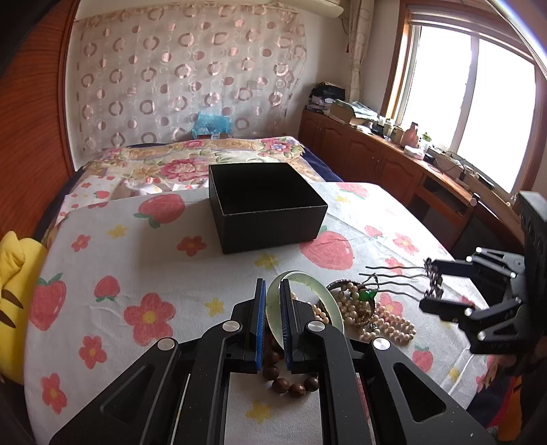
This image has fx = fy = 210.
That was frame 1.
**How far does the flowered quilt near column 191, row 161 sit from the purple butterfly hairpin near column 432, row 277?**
My estimate is 3.9ft.

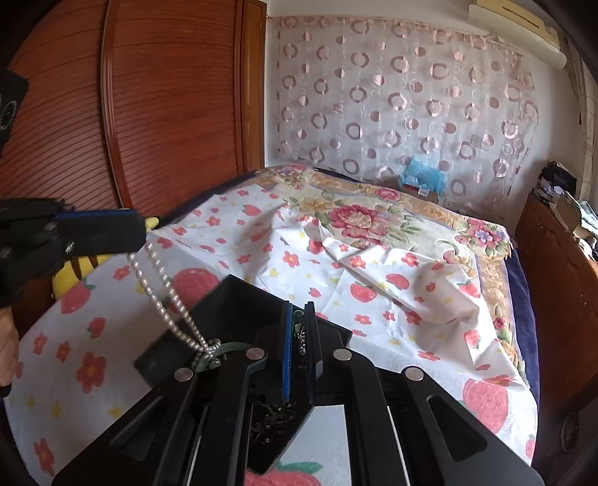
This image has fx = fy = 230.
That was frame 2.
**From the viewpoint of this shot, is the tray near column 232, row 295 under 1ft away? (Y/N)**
Y

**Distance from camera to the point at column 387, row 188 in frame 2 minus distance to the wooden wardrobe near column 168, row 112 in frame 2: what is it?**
1.6ft behind.

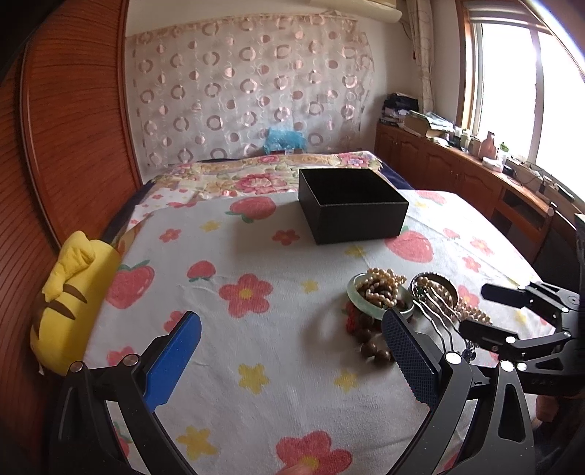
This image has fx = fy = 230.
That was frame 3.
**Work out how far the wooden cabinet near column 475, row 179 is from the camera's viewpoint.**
Depth: 3.4ft.

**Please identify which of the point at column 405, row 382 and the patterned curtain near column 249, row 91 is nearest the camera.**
The point at column 405, row 382 is closest.

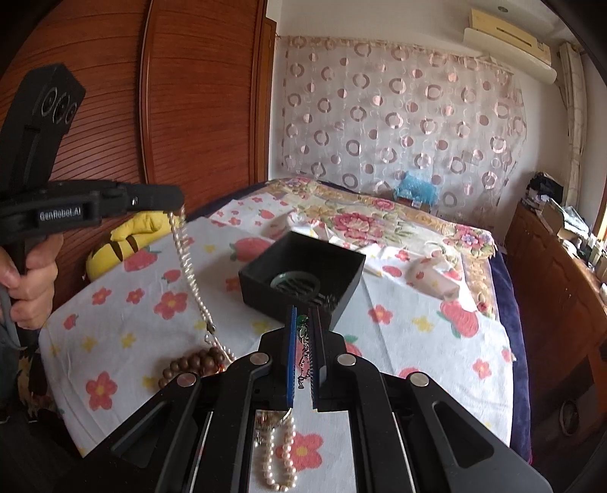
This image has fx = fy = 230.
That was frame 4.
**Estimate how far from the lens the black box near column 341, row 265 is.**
I'd say 1.1ft.

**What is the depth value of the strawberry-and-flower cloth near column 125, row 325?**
That's 0.8ft.

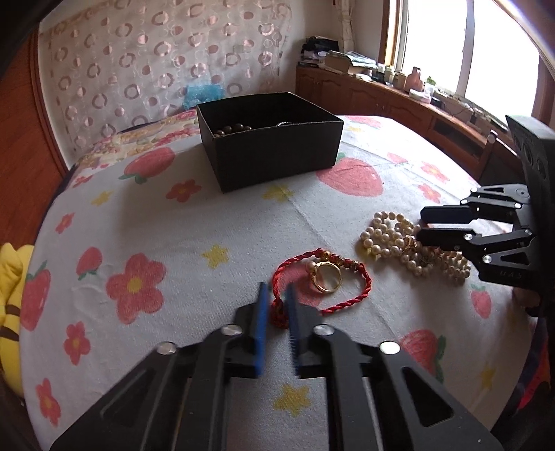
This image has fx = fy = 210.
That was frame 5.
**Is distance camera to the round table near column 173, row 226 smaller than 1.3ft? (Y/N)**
Y

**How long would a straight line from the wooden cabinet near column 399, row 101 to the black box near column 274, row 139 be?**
That's roughly 4.6ft.

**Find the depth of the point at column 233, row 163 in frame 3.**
Roughly 4.4ft from the viewpoint.

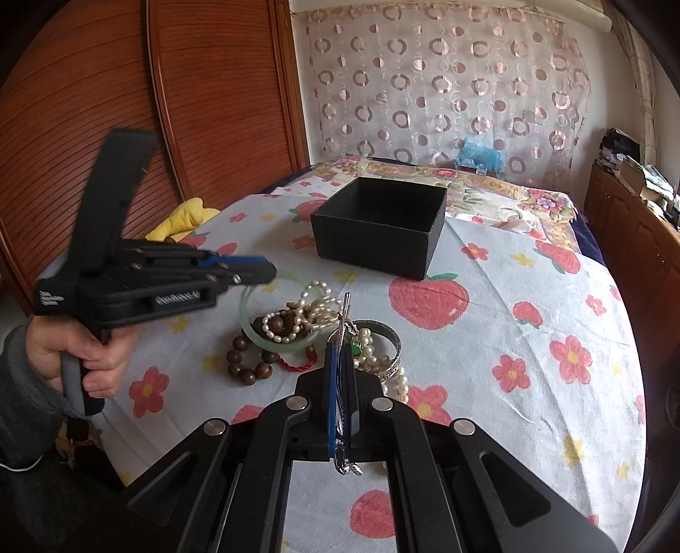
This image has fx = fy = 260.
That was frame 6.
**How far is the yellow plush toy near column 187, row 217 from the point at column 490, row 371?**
Somewhere around 2.4ft.

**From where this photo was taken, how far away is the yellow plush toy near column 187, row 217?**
That's 2.0ft.

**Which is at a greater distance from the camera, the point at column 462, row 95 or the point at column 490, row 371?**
The point at column 462, row 95 is further.

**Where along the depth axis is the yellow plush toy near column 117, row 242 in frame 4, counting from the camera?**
1.8ft, roughly.

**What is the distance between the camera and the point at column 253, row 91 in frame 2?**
About 5.5ft from the camera.

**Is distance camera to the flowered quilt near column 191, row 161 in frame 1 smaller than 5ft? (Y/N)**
Y

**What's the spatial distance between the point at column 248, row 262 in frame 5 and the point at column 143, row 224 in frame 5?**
~0.4ft

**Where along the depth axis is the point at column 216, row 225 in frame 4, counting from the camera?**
It's roughly 1.6ft from the lens.

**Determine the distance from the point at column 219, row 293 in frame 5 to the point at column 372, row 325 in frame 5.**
Estimated: 0.3ft.

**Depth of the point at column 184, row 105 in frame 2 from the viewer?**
Looks like 2.5ft.

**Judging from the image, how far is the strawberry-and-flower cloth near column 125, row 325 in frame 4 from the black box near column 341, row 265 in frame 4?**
Close to 1.1ft.

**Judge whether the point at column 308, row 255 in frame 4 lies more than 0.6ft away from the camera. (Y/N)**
Y

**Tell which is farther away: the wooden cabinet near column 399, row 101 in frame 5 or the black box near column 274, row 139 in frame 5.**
The wooden cabinet lies farther out.

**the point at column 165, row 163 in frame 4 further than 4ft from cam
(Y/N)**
N

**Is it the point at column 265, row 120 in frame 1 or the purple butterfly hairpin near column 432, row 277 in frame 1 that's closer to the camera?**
The purple butterfly hairpin near column 432, row 277 in frame 1 sits closer.

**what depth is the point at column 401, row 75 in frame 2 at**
Roughly 4.0ft from the viewpoint.

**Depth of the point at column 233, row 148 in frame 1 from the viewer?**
Depth: 4.1ft.

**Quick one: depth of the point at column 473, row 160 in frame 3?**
Roughly 3.4ft from the viewpoint.

